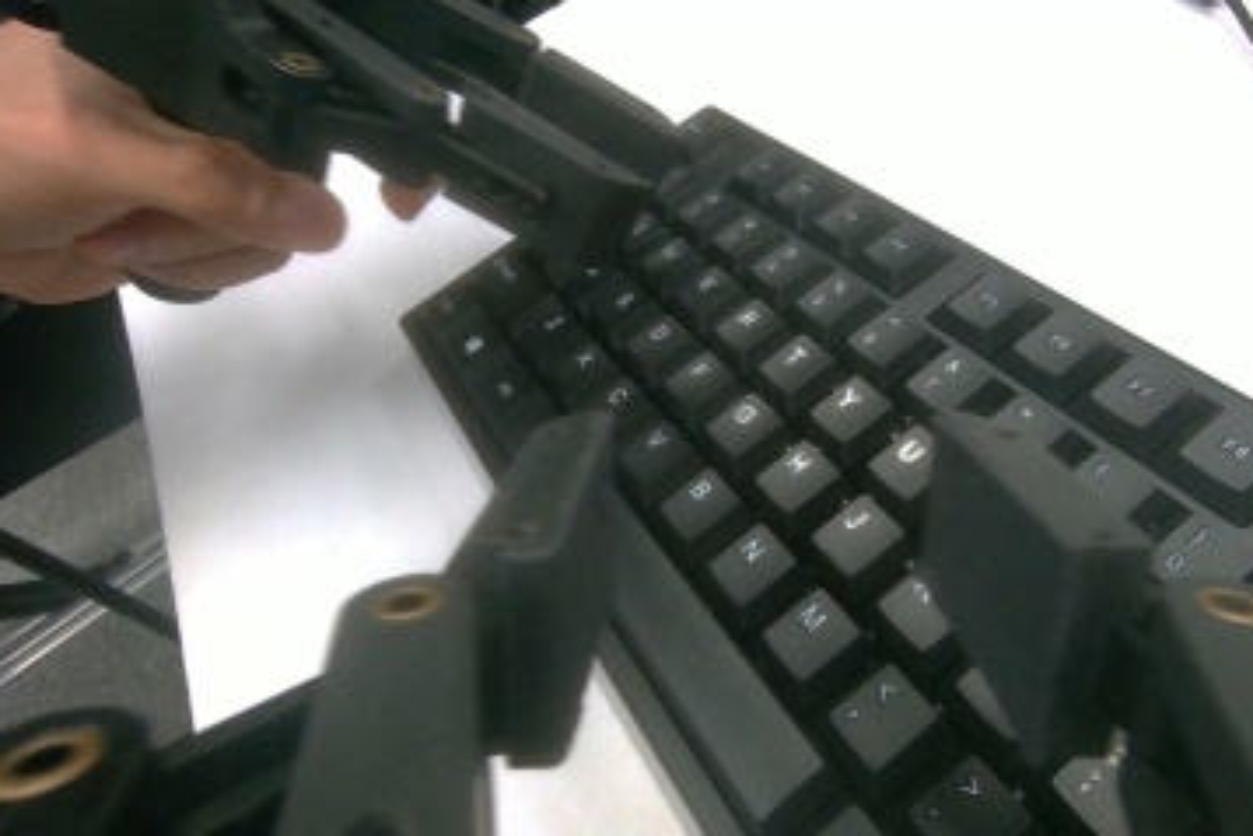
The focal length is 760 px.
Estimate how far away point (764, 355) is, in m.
0.186
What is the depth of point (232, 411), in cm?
25.9
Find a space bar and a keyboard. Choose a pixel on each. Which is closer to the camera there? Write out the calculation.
Space bar: at (750, 750), depth ~ 13.1 cm
Keyboard: at (792, 323), depth ~ 19.0 cm
Compare the depths: 13.1 < 19.0
Answer: space bar
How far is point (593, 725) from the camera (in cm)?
16.0
